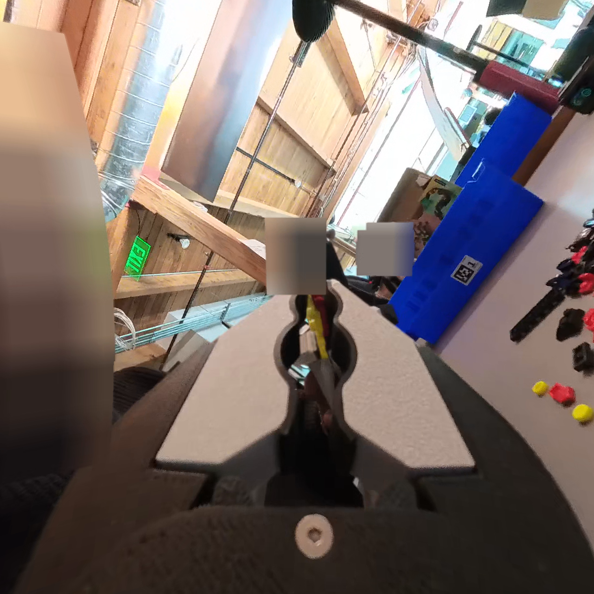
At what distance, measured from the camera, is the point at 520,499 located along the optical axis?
0.055 meters

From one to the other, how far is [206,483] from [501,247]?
20.95 inches

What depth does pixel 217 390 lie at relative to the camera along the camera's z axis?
0.262 feet

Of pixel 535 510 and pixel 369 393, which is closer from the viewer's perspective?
pixel 535 510

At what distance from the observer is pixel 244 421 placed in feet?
0.235

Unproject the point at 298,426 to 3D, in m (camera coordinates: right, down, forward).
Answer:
(0.002, 0.168, 0.413)

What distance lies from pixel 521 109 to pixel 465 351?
677 mm

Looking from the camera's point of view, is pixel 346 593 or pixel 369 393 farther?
pixel 369 393

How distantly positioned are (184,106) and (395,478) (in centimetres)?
304.5

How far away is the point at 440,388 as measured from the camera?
3.05 inches

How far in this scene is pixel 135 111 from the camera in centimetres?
207.3

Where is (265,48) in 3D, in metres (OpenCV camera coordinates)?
(-0.220, -1.766, 2.455)

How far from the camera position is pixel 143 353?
4.620m

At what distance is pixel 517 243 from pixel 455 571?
49.7 centimetres

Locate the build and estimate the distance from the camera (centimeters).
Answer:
(316, 321), 14.1 centimeters

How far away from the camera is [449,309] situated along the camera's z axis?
1.710 feet

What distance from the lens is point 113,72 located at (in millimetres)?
2435

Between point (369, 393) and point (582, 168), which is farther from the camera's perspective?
point (582, 168)
